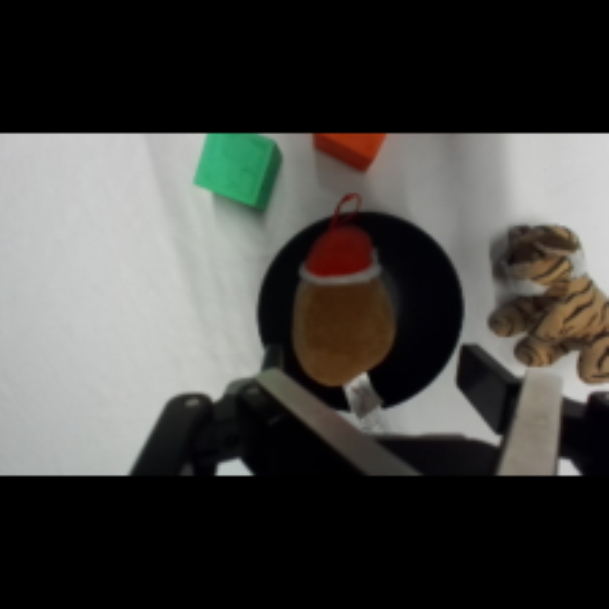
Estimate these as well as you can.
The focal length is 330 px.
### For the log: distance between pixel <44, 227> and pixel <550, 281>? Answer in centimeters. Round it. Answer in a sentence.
The real-world distance between pixel <44, 227> and pixel <550, 281> is approximately 49cm.

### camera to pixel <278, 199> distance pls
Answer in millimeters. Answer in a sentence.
The distance between the lens and pixel <278, 199> is 326mm.

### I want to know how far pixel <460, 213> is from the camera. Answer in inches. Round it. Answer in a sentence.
The distance between the lens and pixel <460, 213> is 13in.

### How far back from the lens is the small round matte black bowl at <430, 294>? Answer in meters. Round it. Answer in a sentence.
The distance between the lens and the small round matte black bowl at <430, 294> is 0.31m.

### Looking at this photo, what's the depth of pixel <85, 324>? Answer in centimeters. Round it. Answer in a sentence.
Seen from the camera, pixel <85, 324> lies at a depth of 36cm.

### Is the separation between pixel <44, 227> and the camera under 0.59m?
yes

